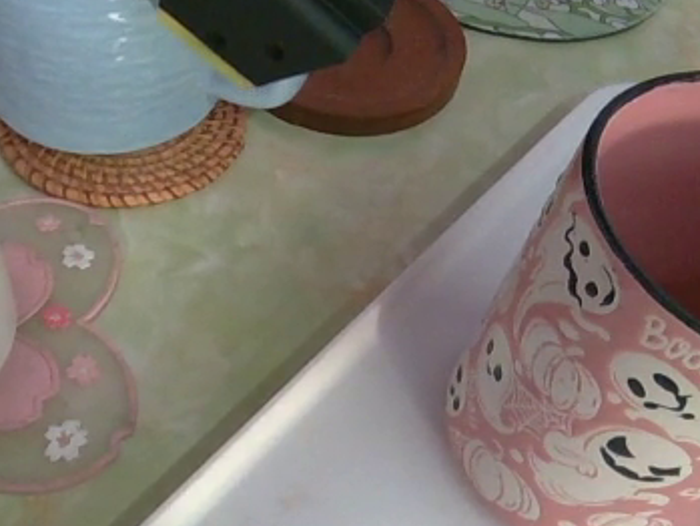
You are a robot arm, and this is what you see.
Tell me if the blue cup near column 77, row 11 is farther away than the brown coaster near column 388, row 69.
No

Calculate the distance from the blue cup near column 77, row 11 to the flower-shaped coaster near column 17, row 400. (Unit: mm)
Approx. 131 mm

Can you tell how far the flower-shaped coaster near column 17, row 400 is from the camera? (Unit: mm)
Approx. 246 mm

The spot at column 141, row 264 and the pink ghost mug near column 690, row 320: distance? (Unit: mm)
Approx. 193 mm

The pink ghost mug near column 690, row 320 is how far from the camera? (Unit: mm)
Approx. 159 mm

